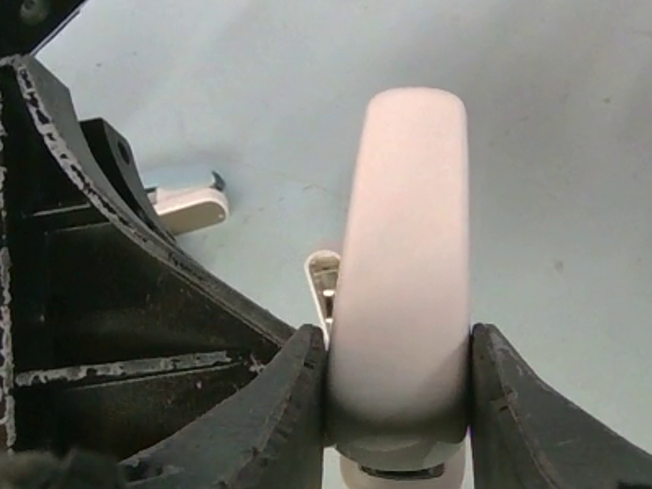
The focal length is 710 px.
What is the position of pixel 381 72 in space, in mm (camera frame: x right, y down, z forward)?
(43, -129, 533)

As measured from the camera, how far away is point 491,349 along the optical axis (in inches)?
4.87

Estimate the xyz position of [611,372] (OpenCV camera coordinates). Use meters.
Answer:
(0.156, 0.069, 0.367)

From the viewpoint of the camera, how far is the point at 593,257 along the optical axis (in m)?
0.405

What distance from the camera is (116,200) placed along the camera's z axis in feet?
0.563

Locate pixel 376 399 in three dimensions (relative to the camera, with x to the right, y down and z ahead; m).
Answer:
(0.010, 0.028, 0.128)

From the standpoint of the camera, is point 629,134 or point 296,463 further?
point 629,134

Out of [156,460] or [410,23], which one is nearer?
[156,460]

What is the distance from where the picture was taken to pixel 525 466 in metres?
0.078

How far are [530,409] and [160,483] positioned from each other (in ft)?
0.163

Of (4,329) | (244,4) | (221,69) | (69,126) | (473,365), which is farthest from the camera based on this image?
(244,4)

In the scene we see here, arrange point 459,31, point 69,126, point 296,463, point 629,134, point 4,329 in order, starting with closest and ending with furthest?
point 296,463
point 4,329
point 69,126
point 629,134
point 459,31

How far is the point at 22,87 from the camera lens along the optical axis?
6.58 inches

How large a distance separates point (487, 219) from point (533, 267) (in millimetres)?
45

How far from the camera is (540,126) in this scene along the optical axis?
46.9 centimetres

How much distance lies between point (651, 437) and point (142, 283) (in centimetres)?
28.9

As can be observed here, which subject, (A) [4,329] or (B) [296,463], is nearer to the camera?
(B) [296,463]

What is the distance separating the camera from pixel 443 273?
0.144 m

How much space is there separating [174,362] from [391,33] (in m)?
0.448

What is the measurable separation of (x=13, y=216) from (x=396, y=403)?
0.096 m

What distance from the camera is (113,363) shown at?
15.8 centimetres

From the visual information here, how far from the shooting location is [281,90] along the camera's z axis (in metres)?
0.549

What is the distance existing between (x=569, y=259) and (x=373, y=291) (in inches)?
11.84
